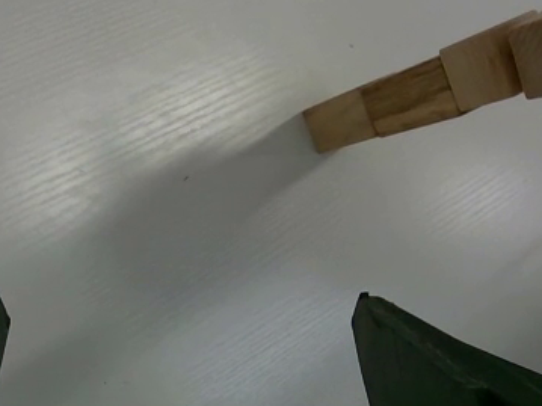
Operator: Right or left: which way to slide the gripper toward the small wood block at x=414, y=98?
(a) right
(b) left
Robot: (a)
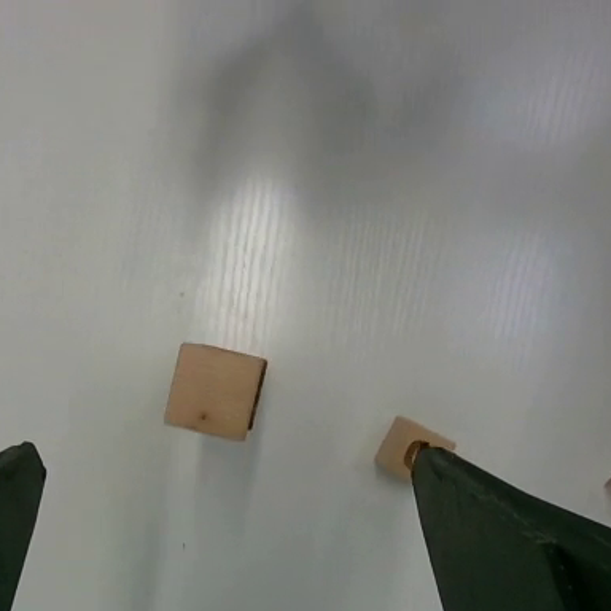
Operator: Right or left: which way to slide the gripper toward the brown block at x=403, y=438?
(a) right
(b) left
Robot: (a)
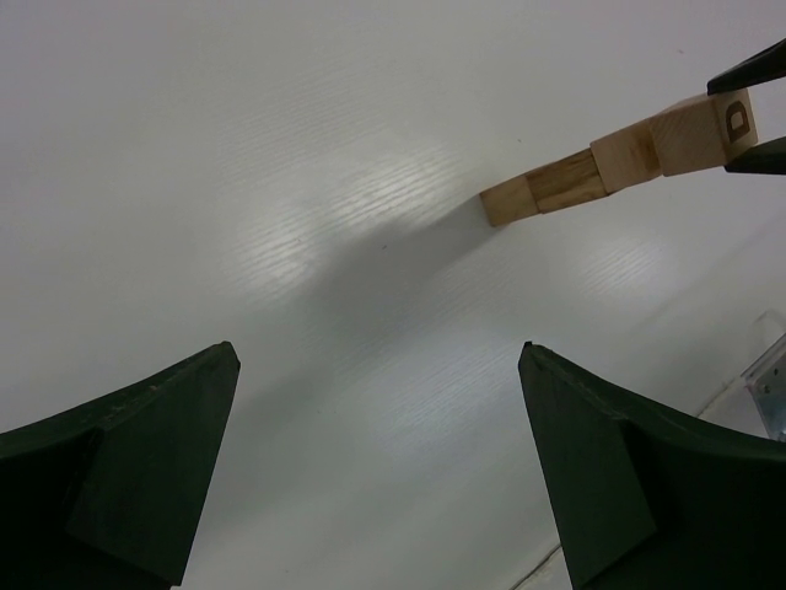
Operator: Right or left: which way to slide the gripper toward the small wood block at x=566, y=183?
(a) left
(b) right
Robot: (b)
